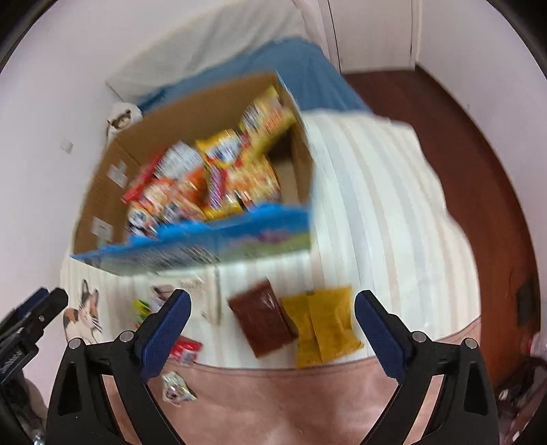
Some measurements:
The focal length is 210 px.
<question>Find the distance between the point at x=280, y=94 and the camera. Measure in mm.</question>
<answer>Roughly 254 millimetres from the viewpoint.</answer>
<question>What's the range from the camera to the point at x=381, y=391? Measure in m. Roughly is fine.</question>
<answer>0.19 metres, roughly.</answer>
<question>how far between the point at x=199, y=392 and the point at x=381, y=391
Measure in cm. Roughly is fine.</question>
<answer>About 28 centimetres, straight-line.</answer>
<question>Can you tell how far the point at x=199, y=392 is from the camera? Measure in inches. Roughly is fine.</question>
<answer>Around 10 inches.</answer>
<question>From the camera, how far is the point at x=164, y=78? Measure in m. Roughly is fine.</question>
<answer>About 1.14 metres from the camera.</answer>
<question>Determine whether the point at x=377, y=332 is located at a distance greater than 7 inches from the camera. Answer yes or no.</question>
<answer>No.</answer>
